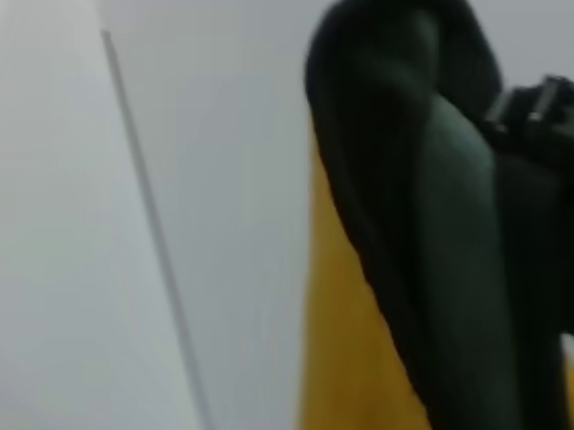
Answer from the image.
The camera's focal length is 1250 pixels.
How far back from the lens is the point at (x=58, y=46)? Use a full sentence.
From where the picture was taken, the point at (x=58, y=46) is about 0.893 m away.

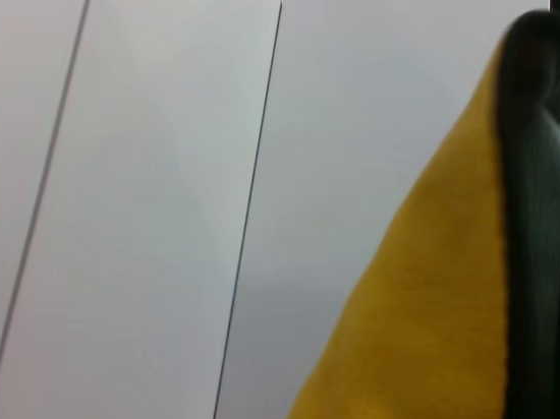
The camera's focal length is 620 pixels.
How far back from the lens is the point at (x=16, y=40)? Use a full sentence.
From where the picture was taken, the point at (x=16, y=40) is about 0.499 m away.

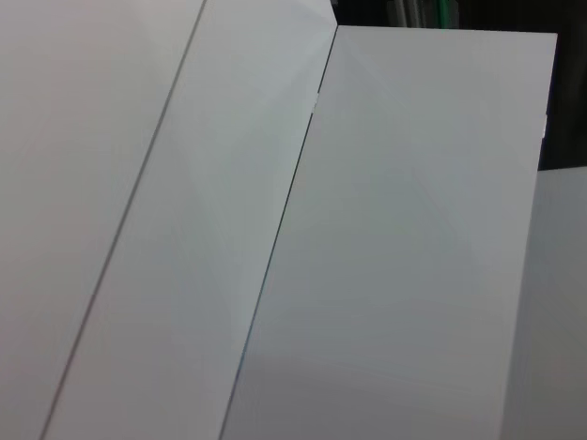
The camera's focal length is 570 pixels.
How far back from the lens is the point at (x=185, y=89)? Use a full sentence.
From where the picture was taken, the point at (x=185, y=89) is about 0.644 m away.

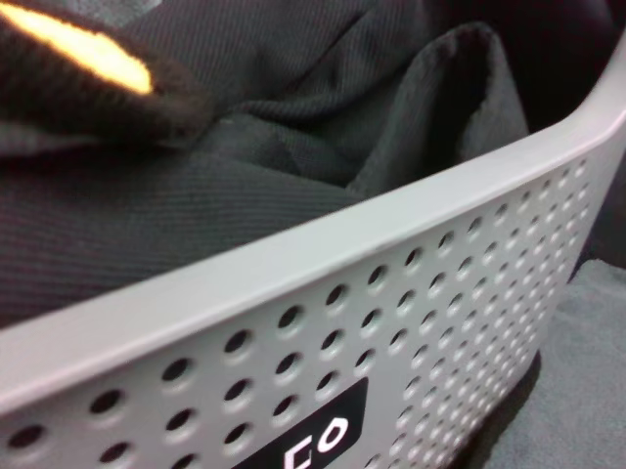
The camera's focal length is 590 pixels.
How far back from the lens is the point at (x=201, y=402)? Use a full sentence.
From where the picture was taken, the point at (x=201, y=402) is about 0.086 m away.

